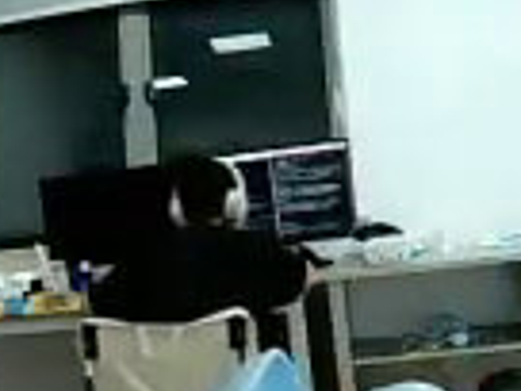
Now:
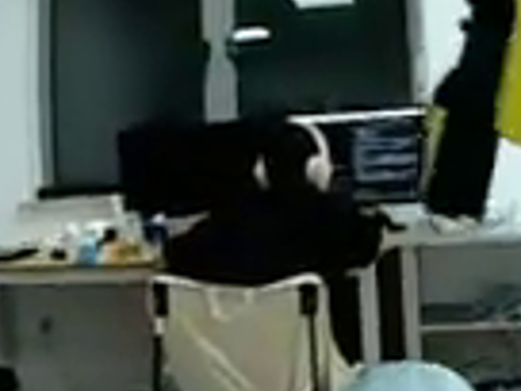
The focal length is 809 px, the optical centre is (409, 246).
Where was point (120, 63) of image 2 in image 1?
[39, 112]
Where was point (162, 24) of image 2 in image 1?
[80, 72]
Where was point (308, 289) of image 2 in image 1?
[237, 322]
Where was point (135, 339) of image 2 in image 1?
[67, 390]
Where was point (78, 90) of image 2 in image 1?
out of view
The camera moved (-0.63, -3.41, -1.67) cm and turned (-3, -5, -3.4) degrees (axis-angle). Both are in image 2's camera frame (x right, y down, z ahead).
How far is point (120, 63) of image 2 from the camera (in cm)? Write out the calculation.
Match in image 1: (39, 112)
Lens distortion: too large to triangulate
Depth by eye ~ 303.5 cm
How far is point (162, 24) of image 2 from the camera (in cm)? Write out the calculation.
Match in image 1: (80, 72)
Lens distortion: too large to triangulate
Depth by eye ~ 301.8 cm
